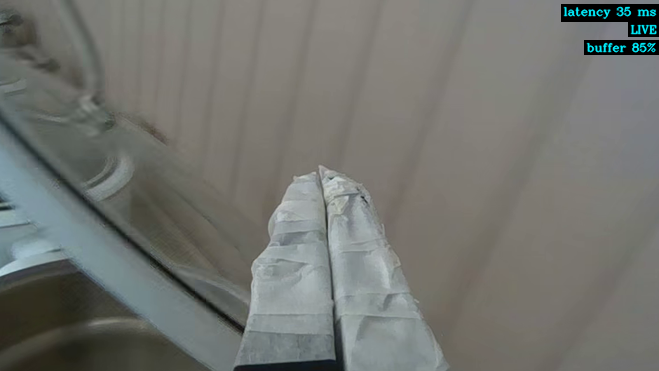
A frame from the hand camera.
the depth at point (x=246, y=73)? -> approximately 0.510 meters
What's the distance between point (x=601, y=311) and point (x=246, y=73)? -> approximately 0.403 meters
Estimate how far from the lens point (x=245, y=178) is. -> approximately 0.531 meters
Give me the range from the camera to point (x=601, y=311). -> approximately 0.290 meters
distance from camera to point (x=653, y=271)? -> approximately 0.271 meters
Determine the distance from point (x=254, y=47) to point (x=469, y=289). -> approximately 0.335 meters
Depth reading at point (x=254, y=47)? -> approximately 0.495 meters
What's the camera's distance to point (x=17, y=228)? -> approximately 0.427 meters
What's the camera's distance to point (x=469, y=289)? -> approximately 0.348 meters
